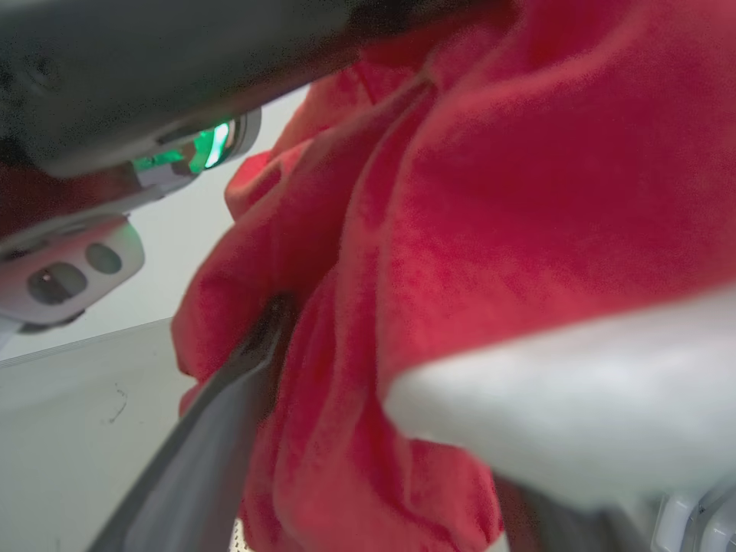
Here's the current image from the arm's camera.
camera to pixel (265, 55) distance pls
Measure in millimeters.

About 60 mm

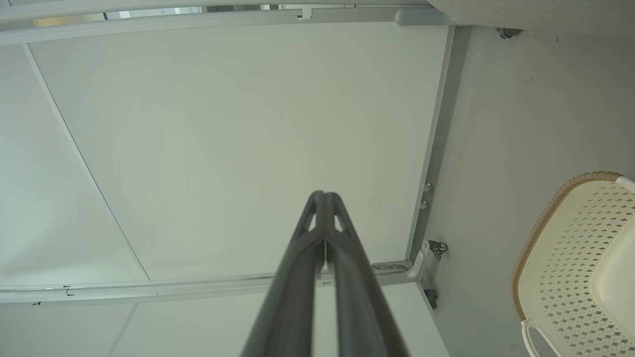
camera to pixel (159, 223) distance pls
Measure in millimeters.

About 949 mm

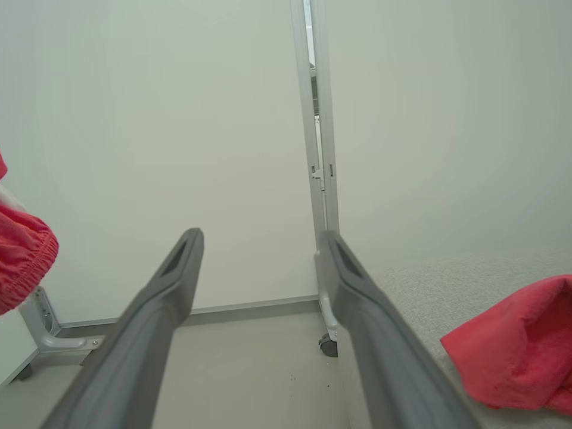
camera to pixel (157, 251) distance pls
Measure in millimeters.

About 887 mm

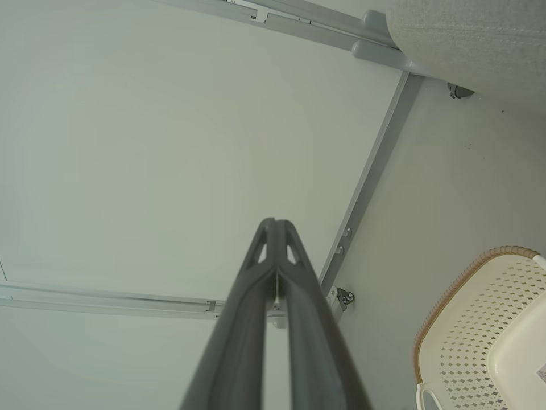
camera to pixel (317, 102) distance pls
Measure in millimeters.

About 766 mm

